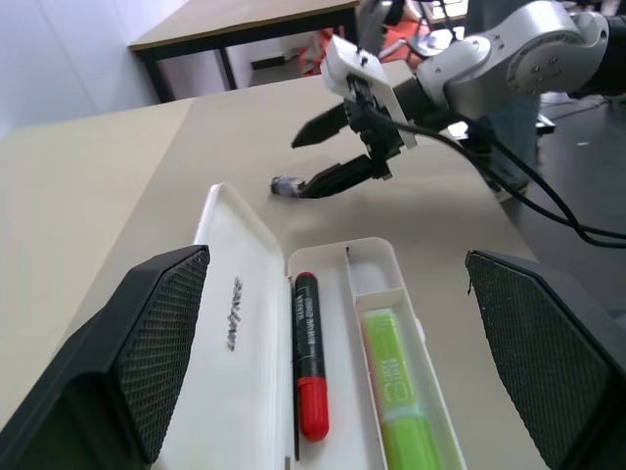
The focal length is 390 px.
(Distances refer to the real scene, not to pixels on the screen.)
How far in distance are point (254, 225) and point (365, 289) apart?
9.9 cm

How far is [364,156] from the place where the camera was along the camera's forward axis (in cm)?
34.9

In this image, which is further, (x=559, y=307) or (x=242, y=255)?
(x=242, y=255)

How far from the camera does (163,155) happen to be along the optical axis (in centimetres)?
59.6

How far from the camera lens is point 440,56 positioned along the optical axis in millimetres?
318

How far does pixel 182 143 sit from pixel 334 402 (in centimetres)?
49.5

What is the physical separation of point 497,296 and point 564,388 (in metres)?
0.026

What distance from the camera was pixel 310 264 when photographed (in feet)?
1.082

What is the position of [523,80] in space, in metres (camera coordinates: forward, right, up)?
(0.289, 0.162, 0.119)

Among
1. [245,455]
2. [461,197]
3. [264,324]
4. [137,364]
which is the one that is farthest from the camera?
[461,197]

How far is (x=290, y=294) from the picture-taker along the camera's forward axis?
11.78 inches

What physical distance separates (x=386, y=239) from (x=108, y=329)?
0.302 m

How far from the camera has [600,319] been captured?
6.3cm

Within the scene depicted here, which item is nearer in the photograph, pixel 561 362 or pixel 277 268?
pixel 561 362

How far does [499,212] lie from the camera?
1.120 feet

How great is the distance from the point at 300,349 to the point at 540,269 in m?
0.194

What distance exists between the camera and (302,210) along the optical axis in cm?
40.7

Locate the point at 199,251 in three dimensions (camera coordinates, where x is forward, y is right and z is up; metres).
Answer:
(0.100, -0.029, -0.004)

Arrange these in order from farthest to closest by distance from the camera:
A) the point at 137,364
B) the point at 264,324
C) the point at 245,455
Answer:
the point at 264,324 > the point at 245,455 > the point at 137,364

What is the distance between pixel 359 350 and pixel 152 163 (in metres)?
0.458

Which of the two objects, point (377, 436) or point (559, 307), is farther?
point (377, 436)

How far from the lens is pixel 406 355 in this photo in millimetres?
247

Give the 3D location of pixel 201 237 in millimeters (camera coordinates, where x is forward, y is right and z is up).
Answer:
(224, -63, 0)
